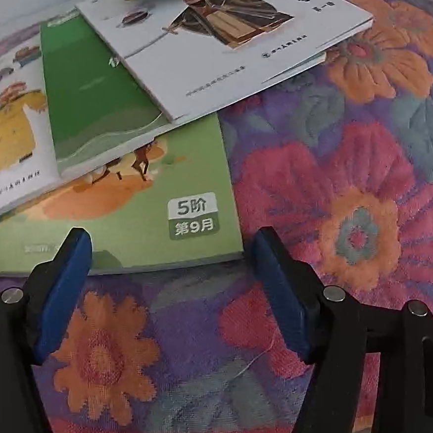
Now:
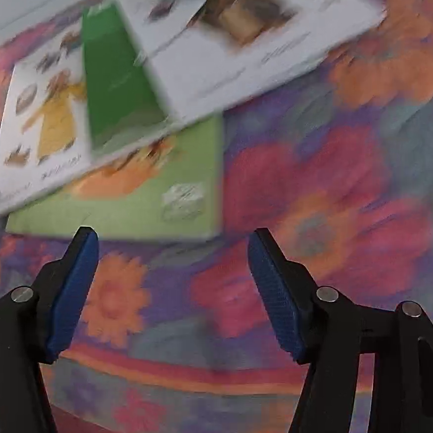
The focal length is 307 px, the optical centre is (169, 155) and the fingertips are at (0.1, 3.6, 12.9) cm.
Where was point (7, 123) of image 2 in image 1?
out of view
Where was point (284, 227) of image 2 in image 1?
[323, 231]
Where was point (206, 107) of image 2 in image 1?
[200, 107]
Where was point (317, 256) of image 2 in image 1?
[368, 256]
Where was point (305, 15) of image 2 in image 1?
[297, 19]
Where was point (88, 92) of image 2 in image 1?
[49, 100]
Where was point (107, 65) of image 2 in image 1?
[73, 70]
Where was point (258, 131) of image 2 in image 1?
[265, 133]
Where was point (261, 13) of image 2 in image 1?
[249, 17]
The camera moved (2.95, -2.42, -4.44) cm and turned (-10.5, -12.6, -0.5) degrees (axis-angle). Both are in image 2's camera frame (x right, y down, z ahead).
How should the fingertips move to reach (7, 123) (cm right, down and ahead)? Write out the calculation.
In image 1: out of view, so can't triangulate
Estimated depth ≈ 30.0 cm
Right of the camera ≈ -17.6 cm
Down from the camera ≈ -3.5 cm
Offset = (right, down, depth) − fingertips = (-17.6, -3.5, 30.0) − (0.1, 3.6, 12.9) = (-17.7, -7.1, 17.1) cm
Between the fingers? no
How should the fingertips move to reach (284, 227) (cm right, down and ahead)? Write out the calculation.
In image 1: (323, 231)
Lens distortion: large, but it has little effect on this depth
Corrected for the turn = (323, 231) rotated by (10.5, 12.6, 0.5) degrees = (412, 182)
Shift in x = 412 − 284 = 128 px
Pixels from centre = 412 − 169 = 243 px
Depth = (focal length × move right − pixels from centre × move ahead) / shift = (307 × 2.95 − 243 × (-4.44)) / 128 = (905.65 − (-1078.92)) / 128 = 1984.57 / 128 = 15.5 cm
Right of the camera ≈ 6.2 cm
Down from the camera ≈ 3.9 cm
Offset = (right, down, depth) − fingertips = (6.2, 3.9, 15.5) − (0.1, 3.6, 12.9) = (6.1, 0.3, 2.6) cm
Between the fingers? no
